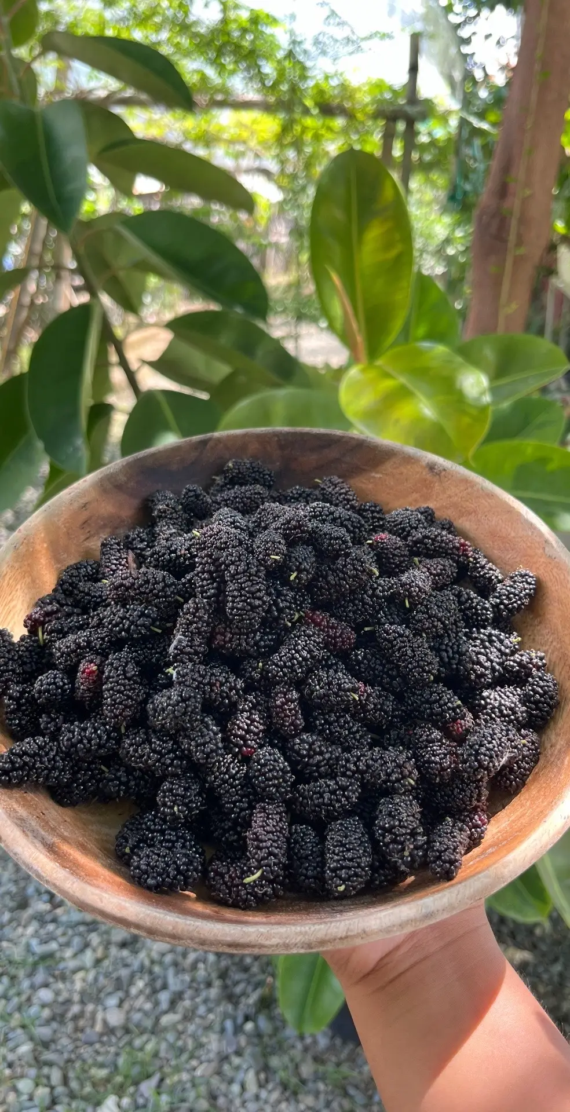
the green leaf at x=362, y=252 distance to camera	24.6 in
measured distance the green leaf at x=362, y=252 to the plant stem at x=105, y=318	9.1 in
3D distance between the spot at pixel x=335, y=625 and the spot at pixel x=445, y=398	7.5 in
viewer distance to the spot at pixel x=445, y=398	21.5 in
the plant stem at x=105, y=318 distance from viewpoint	27.8 in
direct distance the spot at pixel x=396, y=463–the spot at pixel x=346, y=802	8.9 in
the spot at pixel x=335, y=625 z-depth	17.6 in
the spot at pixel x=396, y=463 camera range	20.9 in
